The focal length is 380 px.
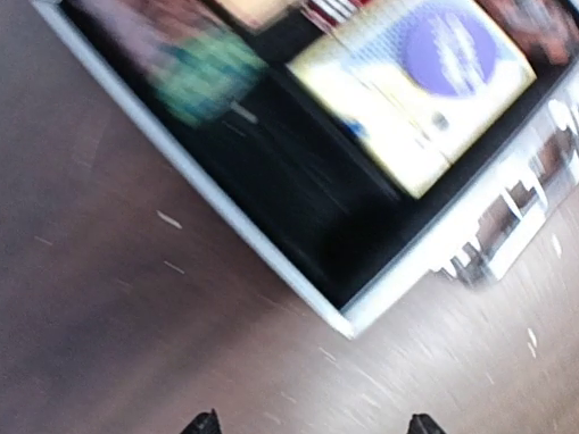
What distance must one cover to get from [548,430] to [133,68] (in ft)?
0.937

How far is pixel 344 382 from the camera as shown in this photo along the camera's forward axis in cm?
16.7

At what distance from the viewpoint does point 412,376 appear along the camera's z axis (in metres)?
0.167

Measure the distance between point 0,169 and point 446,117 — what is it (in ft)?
0.737

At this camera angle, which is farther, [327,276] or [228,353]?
[228,353]

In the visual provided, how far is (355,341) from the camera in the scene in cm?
16.8

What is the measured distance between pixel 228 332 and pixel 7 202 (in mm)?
139

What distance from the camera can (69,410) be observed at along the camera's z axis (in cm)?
16.6

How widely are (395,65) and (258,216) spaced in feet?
0.270

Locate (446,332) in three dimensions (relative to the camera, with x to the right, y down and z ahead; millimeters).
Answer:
(75, 55, 168)

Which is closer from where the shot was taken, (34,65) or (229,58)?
(229,58)

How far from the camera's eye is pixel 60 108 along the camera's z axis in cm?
17.1

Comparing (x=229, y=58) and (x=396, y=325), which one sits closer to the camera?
(x=229, y=58)

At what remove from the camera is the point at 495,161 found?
0.137m

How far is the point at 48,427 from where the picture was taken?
0.166 m

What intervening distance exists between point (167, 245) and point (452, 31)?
159 millimetres

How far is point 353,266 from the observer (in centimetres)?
14.4

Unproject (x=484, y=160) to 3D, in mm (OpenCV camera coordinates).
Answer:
(78, -23, 140)

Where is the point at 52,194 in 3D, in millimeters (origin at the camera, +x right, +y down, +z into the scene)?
(-120, -12, 170)

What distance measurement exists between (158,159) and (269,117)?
55 millimetres

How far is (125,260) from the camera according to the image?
0.553 feet
